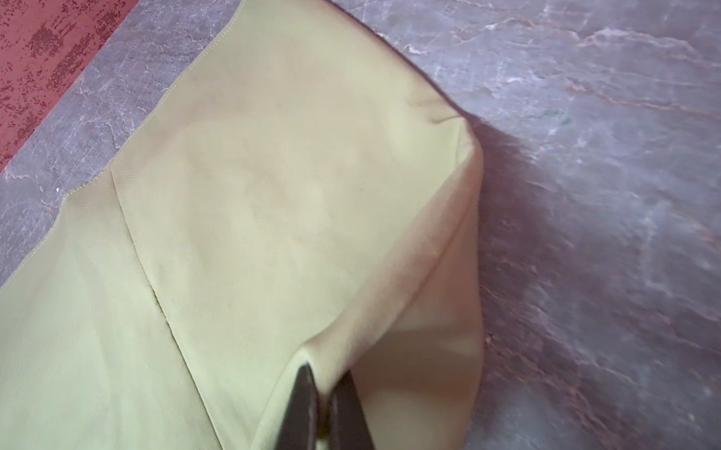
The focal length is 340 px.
- Depth order question: does the cloth @ (256, 189) come after pixel (559, 331) going away from the camera?
- yes
- Is pixel (299, 416) nearer to the point the photo was taken from than pixel (139, 110)?
- yes
- Relative to pixel (490, 195), how far back does pixel (229, 83) sit?
- 9.4cm
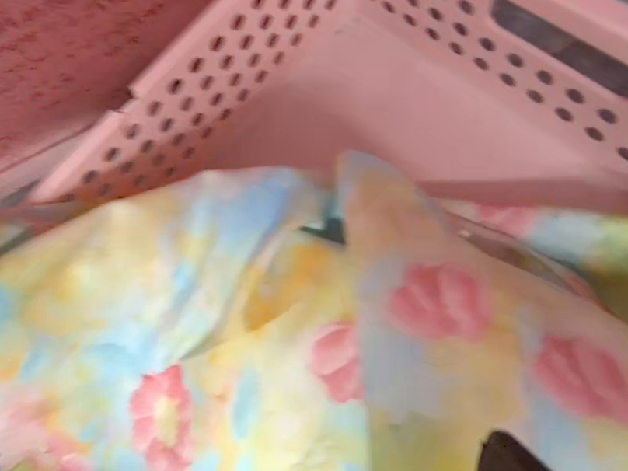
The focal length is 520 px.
- Depth order question: does pixel (597, 339) come after pixel (220, 439) going away from the camera?
- no
- Is the pastel flowered skirt @ (221, 344) nearer to the point the photo was taken from than pixel (418, 27)?
- yes
- Relative to pixel (439, 466), how far back does pixel (335, 279) sit?
- 5.5cm
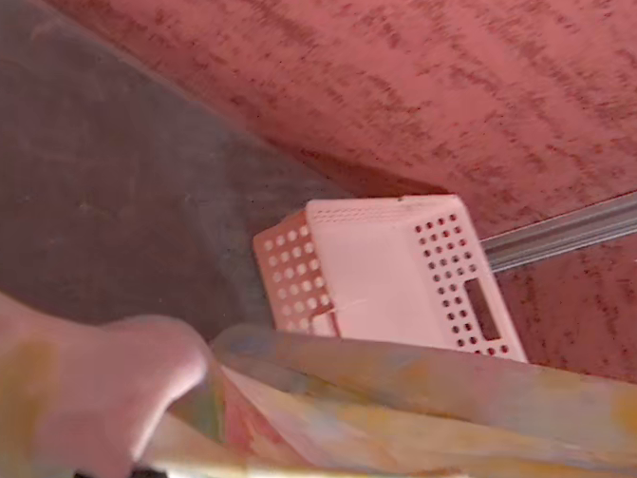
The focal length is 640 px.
- Depth order question: does pixel (624, 66) come after pixel (472, 333) going away from the camera?
- no
- Is pixel (478, 111) nearer to the point the photo was taken from than pixel (630, 235)?
- yes
- Relative to pixel (7, 135), how far back does pixel (211, 100) sit?
- 25.0cm
